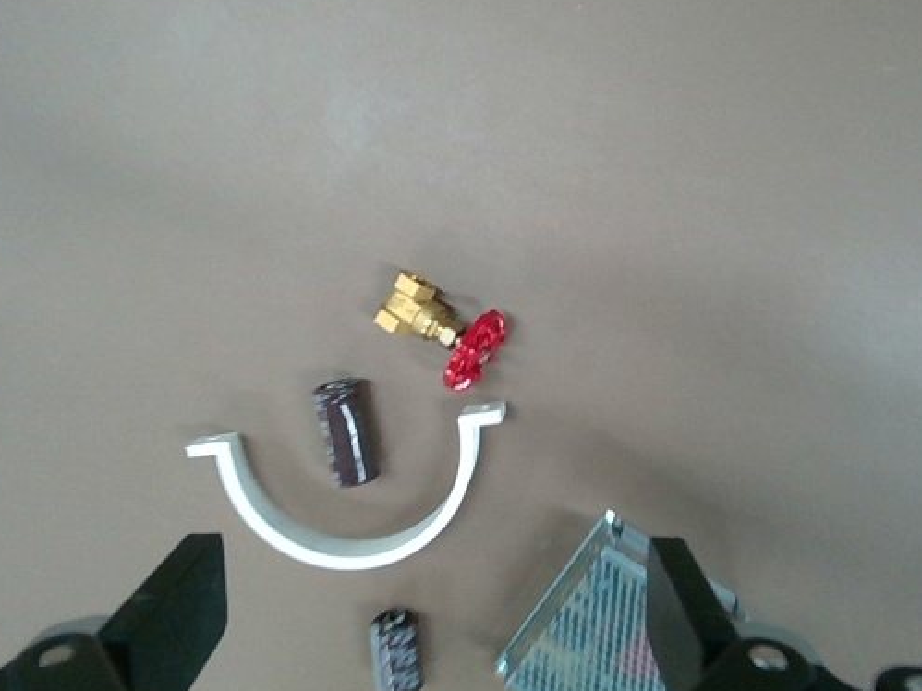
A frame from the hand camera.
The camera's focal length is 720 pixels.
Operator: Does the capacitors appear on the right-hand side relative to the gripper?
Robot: No
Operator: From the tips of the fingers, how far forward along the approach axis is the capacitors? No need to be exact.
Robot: 26 cm
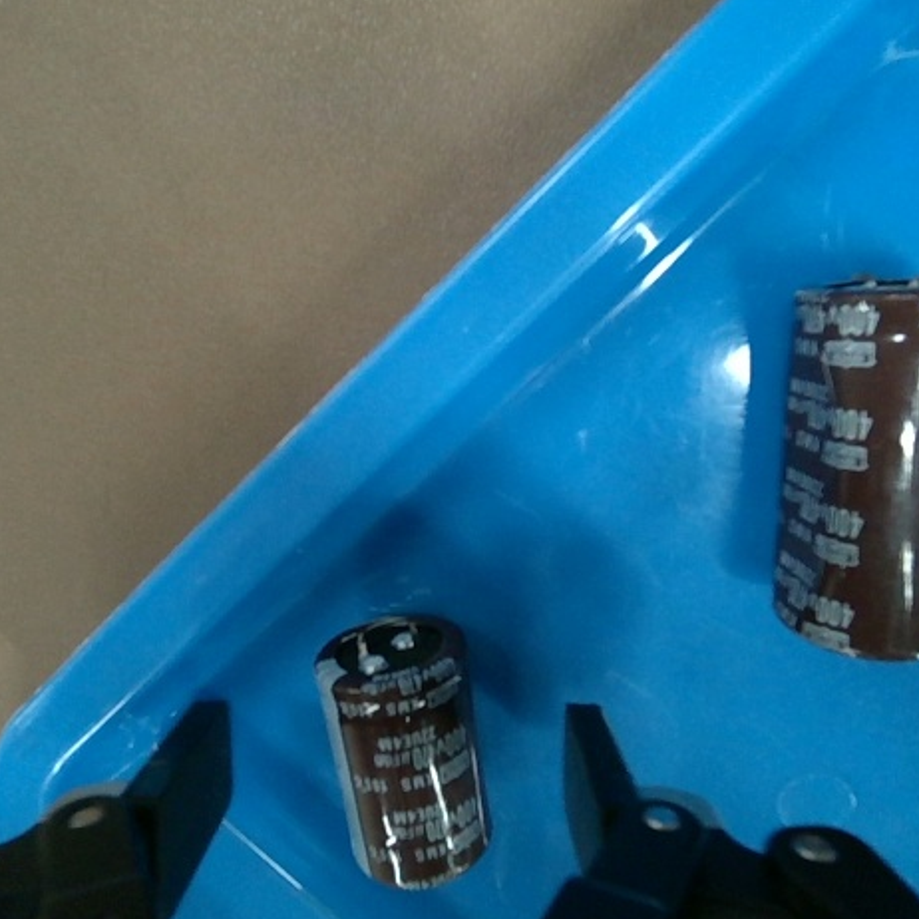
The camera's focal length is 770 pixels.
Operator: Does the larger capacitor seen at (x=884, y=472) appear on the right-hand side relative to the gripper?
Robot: Yes
